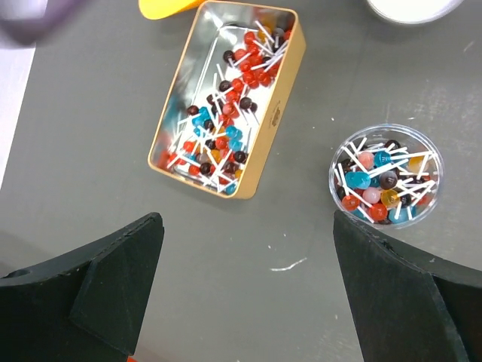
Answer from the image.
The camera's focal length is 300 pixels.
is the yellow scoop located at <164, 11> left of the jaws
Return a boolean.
True

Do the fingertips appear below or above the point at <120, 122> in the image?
Below

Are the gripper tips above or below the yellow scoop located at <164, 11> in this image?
Below

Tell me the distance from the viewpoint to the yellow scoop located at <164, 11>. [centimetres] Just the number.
33.6

